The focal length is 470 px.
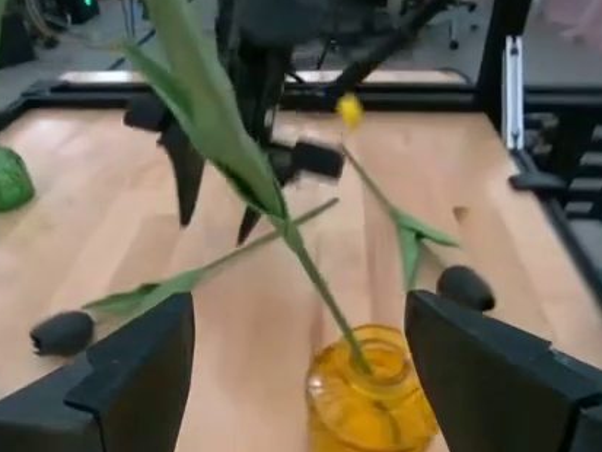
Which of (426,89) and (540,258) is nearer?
(540,258)

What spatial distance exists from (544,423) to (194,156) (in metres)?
0.376

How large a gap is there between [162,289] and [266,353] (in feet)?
0.397

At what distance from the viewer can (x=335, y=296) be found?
1.436ft

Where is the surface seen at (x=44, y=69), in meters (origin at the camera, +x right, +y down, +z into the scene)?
(-1.965, -1.204, 3.440)

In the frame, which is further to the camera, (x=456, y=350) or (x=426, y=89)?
(x=426, y=89)

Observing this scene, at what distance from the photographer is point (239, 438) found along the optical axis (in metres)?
0.320

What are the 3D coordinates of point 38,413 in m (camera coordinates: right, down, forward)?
(-0.032, 0.023, 0.053)

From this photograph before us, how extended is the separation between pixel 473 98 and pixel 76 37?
425.4 cm

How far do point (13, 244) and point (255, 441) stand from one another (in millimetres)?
342

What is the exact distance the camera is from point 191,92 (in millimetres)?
139

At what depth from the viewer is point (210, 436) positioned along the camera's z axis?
319 mm

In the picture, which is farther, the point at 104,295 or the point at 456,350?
the point at 104,295

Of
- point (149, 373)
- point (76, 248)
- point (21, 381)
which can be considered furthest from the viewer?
point (76, 248)

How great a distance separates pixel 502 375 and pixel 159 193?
53.8 cm

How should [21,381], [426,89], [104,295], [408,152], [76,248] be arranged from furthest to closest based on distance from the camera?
1. [426,89]
2. [408,152]
3. [76,248]
4. [104,295]
5. [21,381]

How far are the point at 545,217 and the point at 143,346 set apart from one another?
22.34 inches

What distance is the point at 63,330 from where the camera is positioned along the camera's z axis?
351 mm

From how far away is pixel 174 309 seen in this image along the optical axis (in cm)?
9.1

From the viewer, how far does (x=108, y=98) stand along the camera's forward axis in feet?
2.509

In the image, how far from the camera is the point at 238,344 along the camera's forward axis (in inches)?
15.22

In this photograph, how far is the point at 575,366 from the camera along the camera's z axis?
72 mm

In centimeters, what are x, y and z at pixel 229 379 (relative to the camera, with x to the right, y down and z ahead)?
(-5.5, 11.9, 35.8)
